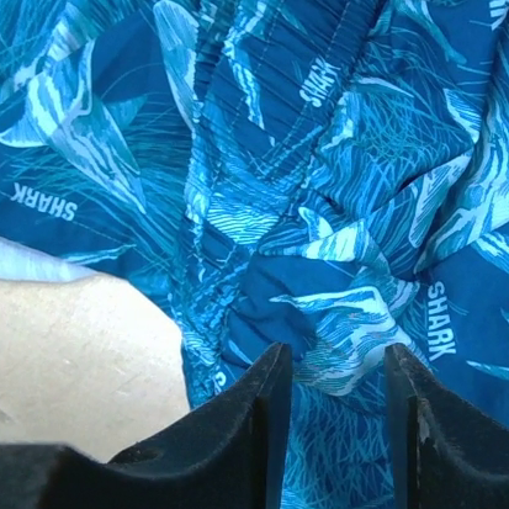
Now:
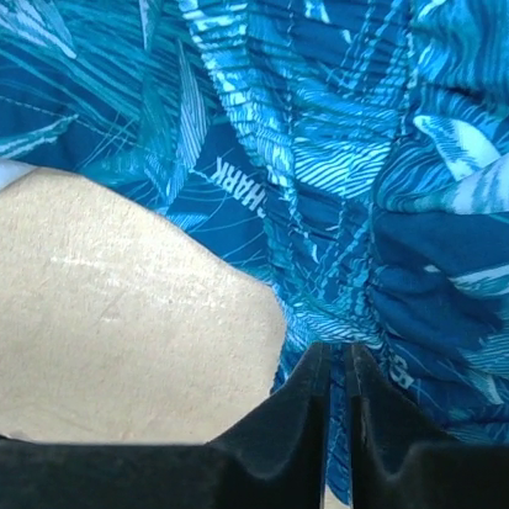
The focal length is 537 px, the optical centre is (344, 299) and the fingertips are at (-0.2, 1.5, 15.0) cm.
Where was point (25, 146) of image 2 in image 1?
[94, 259]
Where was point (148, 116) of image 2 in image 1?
[178, 255]
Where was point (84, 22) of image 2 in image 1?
[156, 194]
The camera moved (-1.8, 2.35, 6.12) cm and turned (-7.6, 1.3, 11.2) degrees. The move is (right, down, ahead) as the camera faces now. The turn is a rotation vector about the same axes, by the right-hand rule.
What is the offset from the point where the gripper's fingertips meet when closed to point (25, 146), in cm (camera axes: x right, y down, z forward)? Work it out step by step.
Match in image 1: (94, 259)
Lens distortion: small
With the camera's turn undone = (94, 259) rotated by (7.6, -1.3, -11.2) degrees = (66, 238)
Shift in y = 238 − 146 = 92 px
Pixels from centre = 238 − 299 = -61 px
Depth = (focal length × move down − pixels from centre × move ahead) ÷ shift = (537 × 2.35 − (-61) × 6.12) ÷ 92 = (1261.95 − (-373.32)) ÷ 92 = 1635.27 ÷ 92 = 17.8 cm
Right of the camera ≈ -10.8 cm
Down from the camera ≈ -5.1 cm
Offset = (right, down, depth) − fingertips = (-10.8, -5.1, 17.8) − (-0.2, 1.5, 15.0) = (-10.6, -6.6, 2.8) cm
Between the fingers? no
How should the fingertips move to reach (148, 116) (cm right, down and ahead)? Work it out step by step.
Match in image 1: (178, 255)
Lens distortion: small
With the camera's turn undone = (178, 255) rotated by (7.6, -1.3, -11.2) degrees = (149, 217)
Shift in y = 217 − 116 = 101 px
Pixels from centre = 217 − 299 = -82 px
Depth = (focal length × move down − pixels from centre × move ahead) ÷ shift = (537 × 2.35 − (-82) × 6.12) ÷ 101 = (1261.95 − (-501.84)) ÷ 101 = 1763.79 ÷ 101 = 17.5 cm
Right of the camera = (x − centre x) × depth ÷ focal length = (148 − 344) × 17.5 ÷ 537 = -6.4 cm
Down from the camera = (y − centre y) × depth ÷ focal length = (116 − 299) × 17.5 ÷ 537 = -6.0 cm
Offset = (right, down, depth) − fingertips = (-6.4, -6.0, 17.5) − (-0.2, 1.5, 15.0) = (-6.2, -7.5, 2.5) cm
Between the fingers? no
